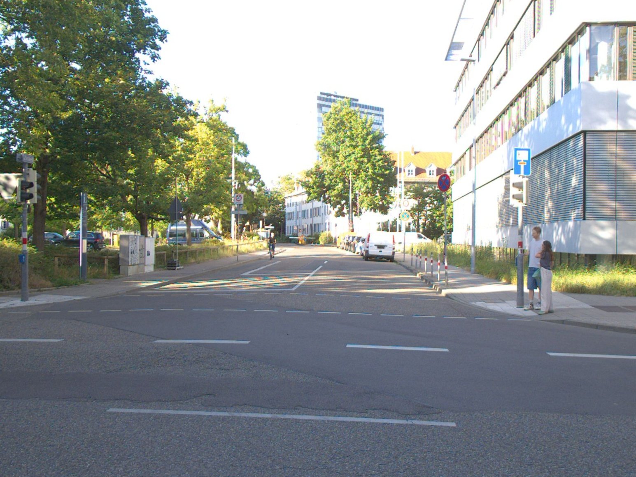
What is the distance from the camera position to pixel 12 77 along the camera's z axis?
1968cm

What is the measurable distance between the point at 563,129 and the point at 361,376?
859 inches

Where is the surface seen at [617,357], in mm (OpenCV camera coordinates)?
(4094, 1546, 9058)

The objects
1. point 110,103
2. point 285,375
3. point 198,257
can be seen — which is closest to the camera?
point 285,375

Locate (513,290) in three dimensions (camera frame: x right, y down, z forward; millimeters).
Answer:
(5609, 1422, 18997)

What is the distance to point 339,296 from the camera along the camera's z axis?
1773 centimetres

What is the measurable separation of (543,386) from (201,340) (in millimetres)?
5059

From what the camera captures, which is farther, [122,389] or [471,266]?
[471,266]

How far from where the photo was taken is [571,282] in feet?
60.8

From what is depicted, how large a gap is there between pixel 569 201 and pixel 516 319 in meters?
14.1

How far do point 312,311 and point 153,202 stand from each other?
21.3m

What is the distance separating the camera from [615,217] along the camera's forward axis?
24.0m

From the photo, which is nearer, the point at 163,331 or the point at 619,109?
the point at 163,331

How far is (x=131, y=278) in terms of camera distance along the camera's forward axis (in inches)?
979

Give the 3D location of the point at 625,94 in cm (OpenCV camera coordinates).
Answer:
(1104, -493, 2381)

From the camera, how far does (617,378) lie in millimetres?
7573

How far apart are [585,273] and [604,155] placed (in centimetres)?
556

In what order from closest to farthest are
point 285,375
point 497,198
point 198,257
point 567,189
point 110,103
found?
point 285,375, point 110,103, point 567,189, point 198,257, point 497,198

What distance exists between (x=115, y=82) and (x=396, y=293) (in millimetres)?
12040

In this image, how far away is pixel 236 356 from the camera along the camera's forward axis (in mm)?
8650

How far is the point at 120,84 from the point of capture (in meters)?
22.8

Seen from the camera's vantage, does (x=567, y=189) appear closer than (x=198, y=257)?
Yes

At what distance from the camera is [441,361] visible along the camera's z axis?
8640 millimetres
